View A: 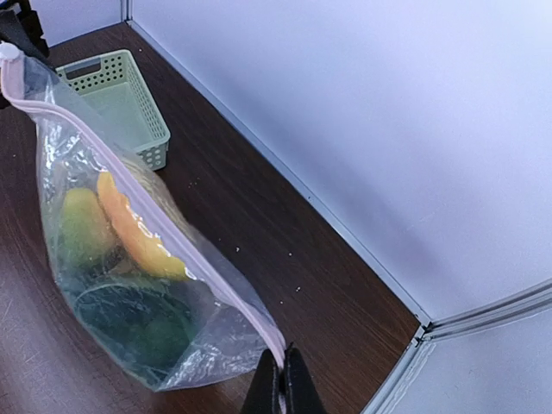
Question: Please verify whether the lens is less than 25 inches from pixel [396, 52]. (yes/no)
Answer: Yes

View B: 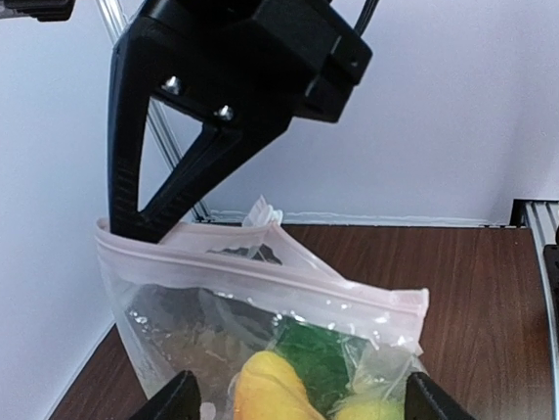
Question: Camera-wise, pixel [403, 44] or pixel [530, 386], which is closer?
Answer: Pixel [530, 386]

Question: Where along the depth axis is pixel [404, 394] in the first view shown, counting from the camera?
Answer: 15.7 inches

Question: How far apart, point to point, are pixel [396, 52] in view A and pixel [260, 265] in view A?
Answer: 14.3 inches

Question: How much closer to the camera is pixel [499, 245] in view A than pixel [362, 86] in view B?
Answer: 5.9 inches

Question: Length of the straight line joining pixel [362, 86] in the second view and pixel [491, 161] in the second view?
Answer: 9.9 inches

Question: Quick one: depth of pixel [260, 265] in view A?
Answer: 17.6 inches

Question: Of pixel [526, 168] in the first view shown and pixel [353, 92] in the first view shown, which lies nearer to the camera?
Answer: Pixel [526, 168] in the first view shown

